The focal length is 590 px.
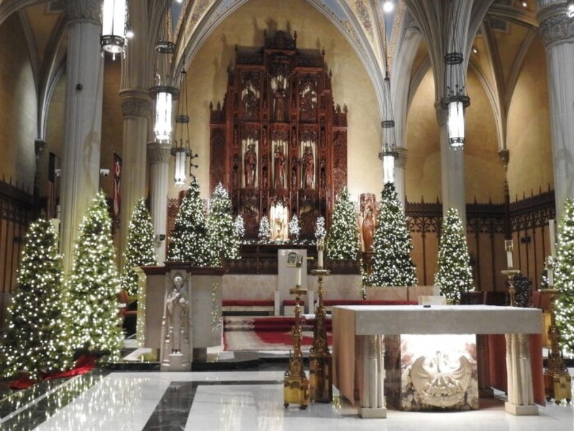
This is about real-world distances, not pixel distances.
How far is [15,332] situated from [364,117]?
20.9 m

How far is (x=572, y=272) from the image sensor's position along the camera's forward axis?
1086 centimetres

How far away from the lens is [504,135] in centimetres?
2719

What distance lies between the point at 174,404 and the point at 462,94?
13834mm

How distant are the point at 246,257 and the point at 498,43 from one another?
14459 mm

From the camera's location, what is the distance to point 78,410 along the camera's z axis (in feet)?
18.7

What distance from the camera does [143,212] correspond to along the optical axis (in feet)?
55.0

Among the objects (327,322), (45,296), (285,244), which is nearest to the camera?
(45,296)

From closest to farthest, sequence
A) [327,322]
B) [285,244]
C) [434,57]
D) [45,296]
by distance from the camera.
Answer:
[45,296] < [327,322] < [434,57] < [285,244]

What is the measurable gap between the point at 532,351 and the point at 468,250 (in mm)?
22206

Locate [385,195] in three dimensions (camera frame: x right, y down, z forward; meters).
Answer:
(3.10, -0.62, 18.42)

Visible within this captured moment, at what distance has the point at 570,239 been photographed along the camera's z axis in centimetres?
1111

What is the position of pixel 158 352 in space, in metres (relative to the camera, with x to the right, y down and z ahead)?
(-1.96, 2.09, 8.99)

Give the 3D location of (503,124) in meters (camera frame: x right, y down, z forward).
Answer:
(9.99, -4.17, 27.09)

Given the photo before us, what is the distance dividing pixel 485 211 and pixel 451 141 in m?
14.5

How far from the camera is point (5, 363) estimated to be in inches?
378

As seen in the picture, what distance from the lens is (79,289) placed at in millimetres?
10633

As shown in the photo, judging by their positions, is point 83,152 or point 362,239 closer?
point 83,152

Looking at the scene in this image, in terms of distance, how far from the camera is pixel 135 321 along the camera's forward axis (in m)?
15.6

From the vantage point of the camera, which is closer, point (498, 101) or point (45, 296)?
point (45, 296)

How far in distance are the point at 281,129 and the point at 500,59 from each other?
10.3 metres

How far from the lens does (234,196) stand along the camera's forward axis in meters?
25.9
